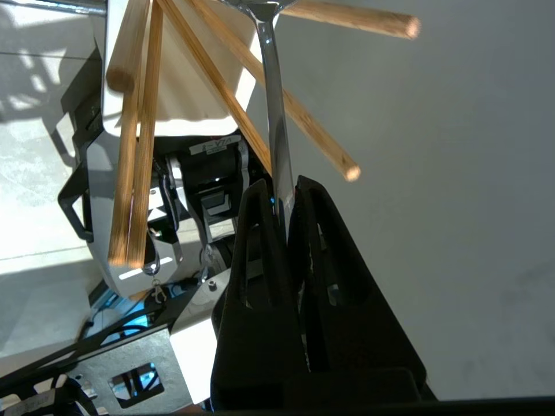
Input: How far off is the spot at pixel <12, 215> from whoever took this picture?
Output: 84.4 cm
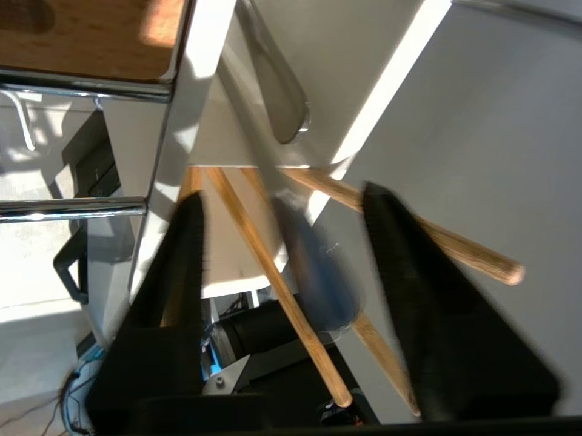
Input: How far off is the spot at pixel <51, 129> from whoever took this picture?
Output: 65.3 cm
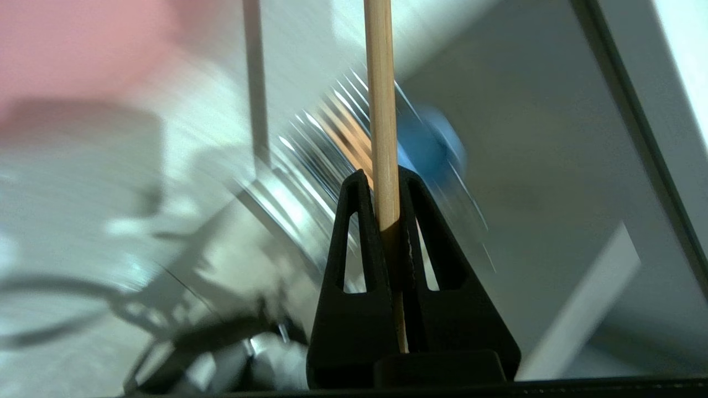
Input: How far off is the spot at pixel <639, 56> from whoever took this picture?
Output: 34.2 cm
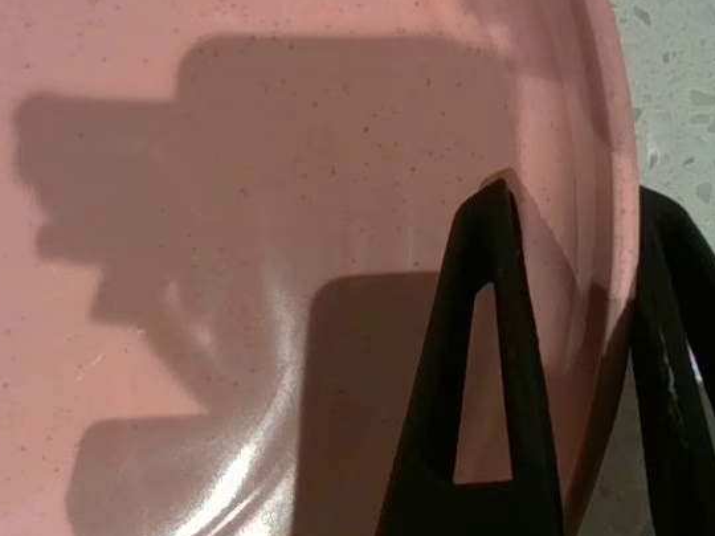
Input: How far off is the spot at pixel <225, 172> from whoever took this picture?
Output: 15.0 cm
